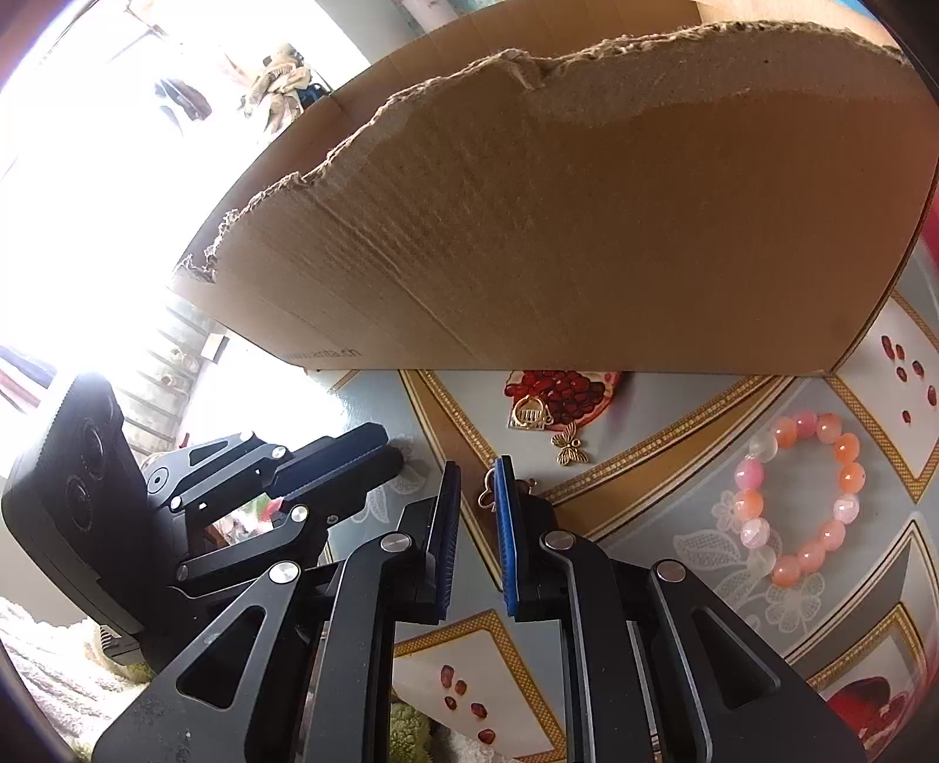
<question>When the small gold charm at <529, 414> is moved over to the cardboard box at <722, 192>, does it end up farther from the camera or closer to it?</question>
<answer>Closer</answer>
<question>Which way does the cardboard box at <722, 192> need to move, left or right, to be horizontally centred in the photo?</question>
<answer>Left</answer>
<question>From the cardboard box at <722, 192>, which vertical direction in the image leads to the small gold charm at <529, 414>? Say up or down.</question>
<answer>Down</answer>
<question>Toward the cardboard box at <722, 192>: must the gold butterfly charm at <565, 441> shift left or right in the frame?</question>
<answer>Right</answer>
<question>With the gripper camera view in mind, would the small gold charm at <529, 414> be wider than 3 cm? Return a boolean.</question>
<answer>False</answer>
